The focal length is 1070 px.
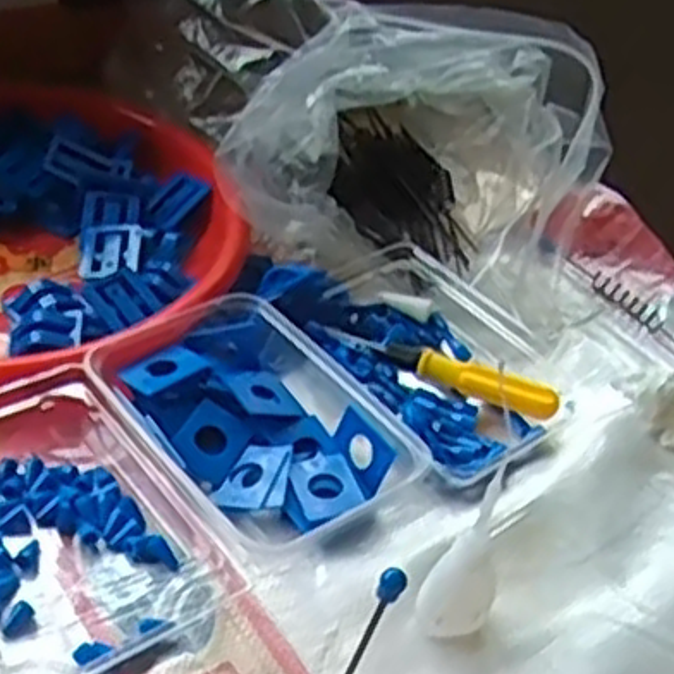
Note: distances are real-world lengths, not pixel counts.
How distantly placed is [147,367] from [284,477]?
100 millimetres

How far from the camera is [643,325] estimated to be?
0.700 m

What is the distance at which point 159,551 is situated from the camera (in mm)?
502

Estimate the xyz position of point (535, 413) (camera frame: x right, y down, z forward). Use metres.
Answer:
(0.112, 0.043, 0.601)

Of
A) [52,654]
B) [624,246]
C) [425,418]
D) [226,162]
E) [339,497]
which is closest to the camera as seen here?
[52,654]

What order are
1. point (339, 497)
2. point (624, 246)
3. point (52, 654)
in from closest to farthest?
1. point (52, 654)
2. point (339, 497)
3. point (624, 246)

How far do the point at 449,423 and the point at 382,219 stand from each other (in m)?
0.212

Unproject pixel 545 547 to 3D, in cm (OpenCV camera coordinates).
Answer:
(10.6, 10.7, 53.7)

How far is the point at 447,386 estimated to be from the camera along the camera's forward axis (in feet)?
2.060

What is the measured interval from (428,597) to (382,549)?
54mm

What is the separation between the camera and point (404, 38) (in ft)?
2.381

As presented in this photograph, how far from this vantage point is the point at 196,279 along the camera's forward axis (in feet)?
2.166

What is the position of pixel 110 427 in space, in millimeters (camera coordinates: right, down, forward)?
(-115, 46, 543)

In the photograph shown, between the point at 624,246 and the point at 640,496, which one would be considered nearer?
the point at 640,496

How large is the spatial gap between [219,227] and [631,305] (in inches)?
10.90

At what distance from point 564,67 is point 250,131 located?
0.217 m

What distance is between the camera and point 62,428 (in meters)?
0.566

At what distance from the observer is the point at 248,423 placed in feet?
1.850

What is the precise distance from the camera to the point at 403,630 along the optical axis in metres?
0.492

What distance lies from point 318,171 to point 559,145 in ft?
0.559

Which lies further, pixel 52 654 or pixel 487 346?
pixel 487 346

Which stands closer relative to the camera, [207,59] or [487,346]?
[487,346]

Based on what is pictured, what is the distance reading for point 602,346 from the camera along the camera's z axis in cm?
67.9
